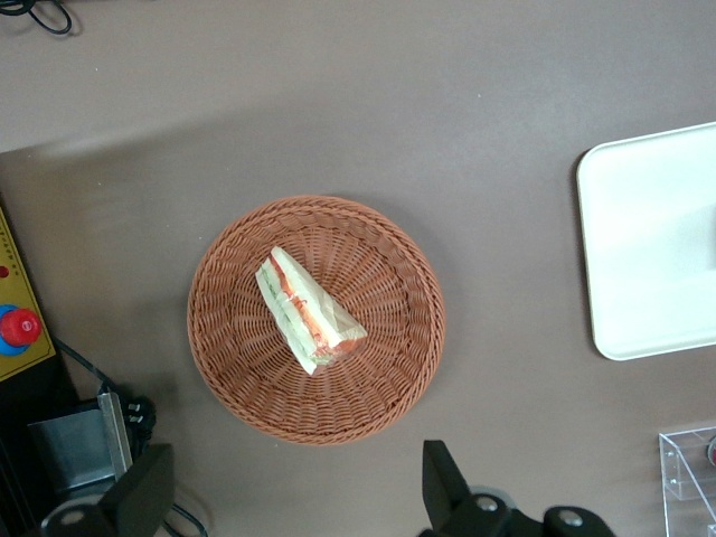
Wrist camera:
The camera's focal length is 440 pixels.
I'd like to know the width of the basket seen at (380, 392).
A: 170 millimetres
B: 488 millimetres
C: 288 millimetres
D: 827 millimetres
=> C: 288 millimetres
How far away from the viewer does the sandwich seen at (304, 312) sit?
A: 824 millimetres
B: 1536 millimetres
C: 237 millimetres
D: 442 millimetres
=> D: 442 millimetres
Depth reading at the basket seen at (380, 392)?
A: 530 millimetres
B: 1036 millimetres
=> A: 530 millimetres
